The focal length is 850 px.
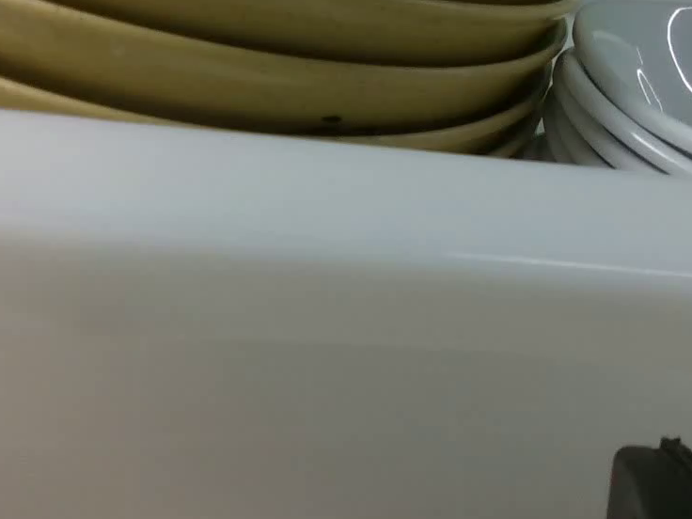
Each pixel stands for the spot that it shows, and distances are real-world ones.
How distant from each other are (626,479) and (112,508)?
0.378ft

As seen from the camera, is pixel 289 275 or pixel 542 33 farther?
pixel 542 33

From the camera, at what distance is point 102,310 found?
0.446 ft

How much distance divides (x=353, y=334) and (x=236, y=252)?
2.4 centimetres

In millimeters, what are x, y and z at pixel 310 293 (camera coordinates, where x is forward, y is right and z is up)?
(132, -5, -5)

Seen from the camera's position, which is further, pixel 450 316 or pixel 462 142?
pixel 462 142

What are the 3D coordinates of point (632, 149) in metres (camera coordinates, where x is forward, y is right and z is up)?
(0.195, 0.066, 0.025)

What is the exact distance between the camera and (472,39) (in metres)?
0.197

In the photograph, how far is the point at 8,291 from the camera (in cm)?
13.4

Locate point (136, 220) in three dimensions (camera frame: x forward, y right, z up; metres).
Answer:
(0.128, -0.031, 0.006)

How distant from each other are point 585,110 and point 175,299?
12.1cm

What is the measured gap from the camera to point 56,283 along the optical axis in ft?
0.433

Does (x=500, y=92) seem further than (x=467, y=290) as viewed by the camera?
Yes

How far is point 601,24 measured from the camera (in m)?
0.223

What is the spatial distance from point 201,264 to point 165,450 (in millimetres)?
52

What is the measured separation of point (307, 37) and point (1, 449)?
0.347 ft

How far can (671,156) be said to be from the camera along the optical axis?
7.32 inches

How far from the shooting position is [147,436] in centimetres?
16.1

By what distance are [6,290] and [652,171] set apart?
136mm

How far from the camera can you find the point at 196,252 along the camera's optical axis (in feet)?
0.420

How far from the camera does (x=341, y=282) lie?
0.428ft
